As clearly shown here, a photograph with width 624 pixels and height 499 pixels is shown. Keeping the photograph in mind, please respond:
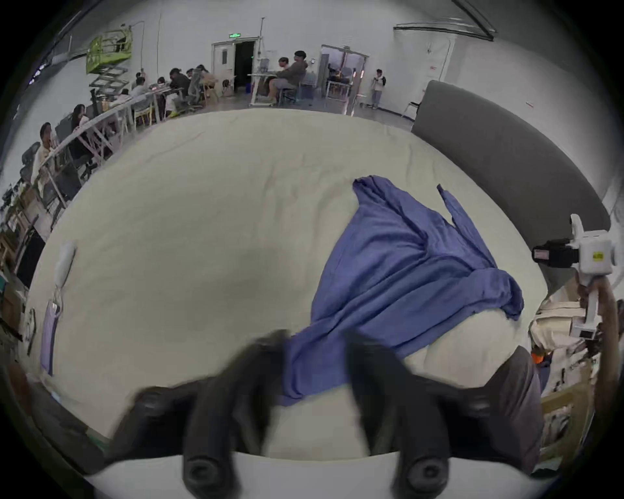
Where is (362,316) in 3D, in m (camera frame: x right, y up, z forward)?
(0.065, -0.086, 0.223)

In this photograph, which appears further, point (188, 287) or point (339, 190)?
point (339, 190)

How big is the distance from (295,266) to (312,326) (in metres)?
0.090

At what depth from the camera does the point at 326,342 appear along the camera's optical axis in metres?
0.197

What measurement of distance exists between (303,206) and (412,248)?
21.9cm

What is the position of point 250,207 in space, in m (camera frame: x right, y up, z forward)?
(-0.114, 0.079, 0.324)

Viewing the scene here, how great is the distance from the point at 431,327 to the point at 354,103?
7205 mm

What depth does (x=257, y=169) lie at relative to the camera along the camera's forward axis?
410 millimetres

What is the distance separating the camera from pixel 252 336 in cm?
19.6

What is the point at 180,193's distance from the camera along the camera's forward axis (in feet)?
1.074

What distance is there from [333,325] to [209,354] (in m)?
0.156

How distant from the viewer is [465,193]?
22.86 inches

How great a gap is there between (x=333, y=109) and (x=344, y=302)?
5.026 metres

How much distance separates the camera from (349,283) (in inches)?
9.82

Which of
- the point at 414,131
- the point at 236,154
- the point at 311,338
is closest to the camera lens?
the point at 311,338

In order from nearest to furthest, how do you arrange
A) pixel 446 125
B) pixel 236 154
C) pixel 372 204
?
pixel 372 204 < pixel 236 154 < pixel 446 125

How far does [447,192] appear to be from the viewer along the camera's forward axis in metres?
0.496

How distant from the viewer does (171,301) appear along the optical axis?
199 mm

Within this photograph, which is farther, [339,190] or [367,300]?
[339,190]

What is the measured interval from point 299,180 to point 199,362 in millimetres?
389

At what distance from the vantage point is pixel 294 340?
0.194 meters

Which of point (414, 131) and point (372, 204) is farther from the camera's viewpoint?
point (414, 131)

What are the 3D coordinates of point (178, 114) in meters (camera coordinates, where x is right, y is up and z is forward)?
(-2.971, 3.012, 2.630)
